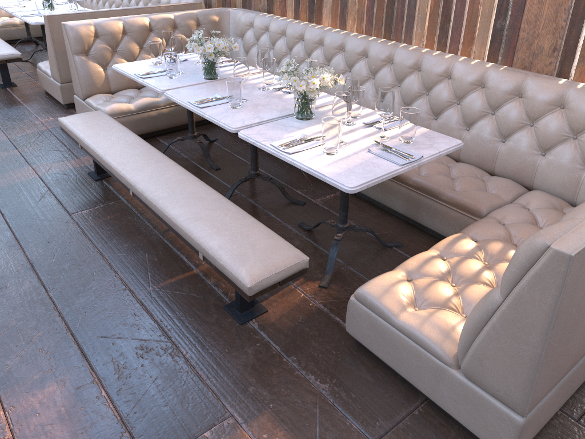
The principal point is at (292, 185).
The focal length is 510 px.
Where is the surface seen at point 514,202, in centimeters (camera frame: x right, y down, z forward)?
(119, 9, 270)

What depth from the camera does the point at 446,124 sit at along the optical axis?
3.17 m

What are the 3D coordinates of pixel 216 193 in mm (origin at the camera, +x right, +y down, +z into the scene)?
(-377, 40, 2515)

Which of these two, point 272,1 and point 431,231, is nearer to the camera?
point 431,231

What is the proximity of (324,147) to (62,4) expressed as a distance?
538cm

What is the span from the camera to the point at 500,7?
9.92ft

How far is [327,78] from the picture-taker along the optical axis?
2.50m

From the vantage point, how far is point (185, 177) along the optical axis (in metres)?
2.66

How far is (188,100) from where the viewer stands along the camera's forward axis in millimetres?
2935

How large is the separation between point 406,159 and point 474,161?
105 centimetres

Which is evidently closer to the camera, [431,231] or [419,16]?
[431,231]

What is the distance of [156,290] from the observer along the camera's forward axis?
96.8 inches

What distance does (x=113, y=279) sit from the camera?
2522 mm

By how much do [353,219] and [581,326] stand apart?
160cm

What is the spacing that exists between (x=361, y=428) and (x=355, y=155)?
3.62 feet

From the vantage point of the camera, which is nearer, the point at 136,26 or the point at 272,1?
the point at 136,26

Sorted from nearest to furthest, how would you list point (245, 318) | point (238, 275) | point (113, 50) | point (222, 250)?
point (238, 275)
point (222, 250)
point (245, 318)
point (113, 50)

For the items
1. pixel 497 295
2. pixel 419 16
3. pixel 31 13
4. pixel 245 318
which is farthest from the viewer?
pixel 31 13

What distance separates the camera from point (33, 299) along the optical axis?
238 centimetres

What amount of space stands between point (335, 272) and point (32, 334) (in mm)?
1419

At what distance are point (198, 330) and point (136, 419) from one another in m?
0.47

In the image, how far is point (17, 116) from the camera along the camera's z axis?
4.60 metres

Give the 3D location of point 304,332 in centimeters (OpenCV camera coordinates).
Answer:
(5, 65, 221)
